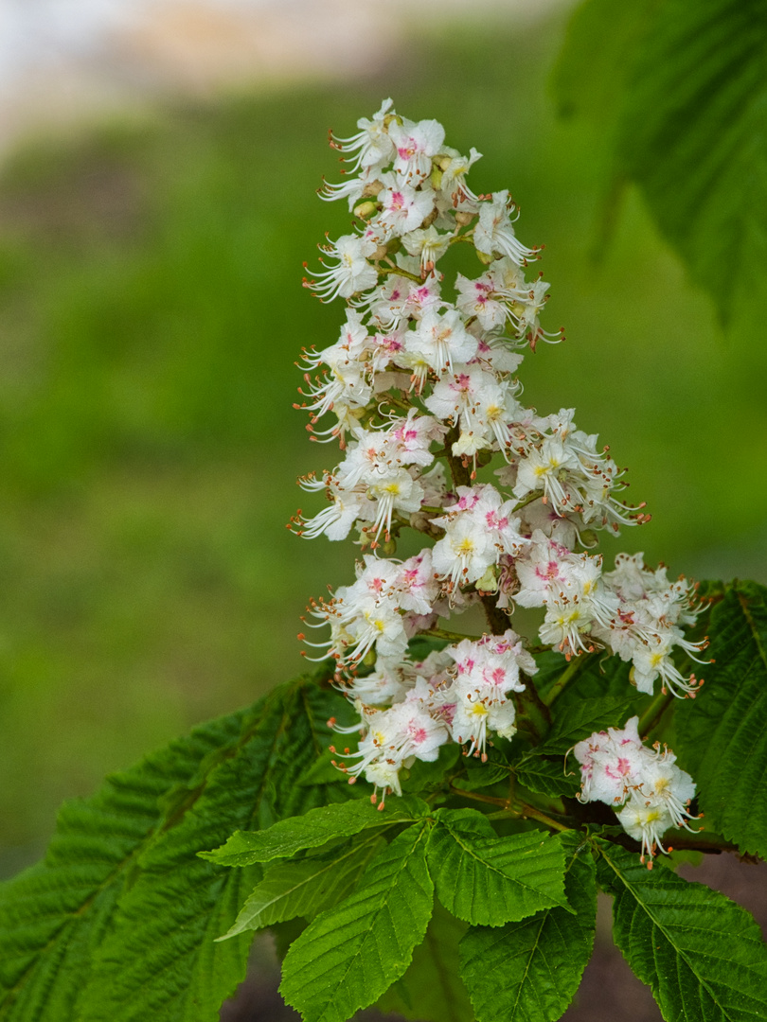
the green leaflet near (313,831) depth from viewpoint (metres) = 0.457
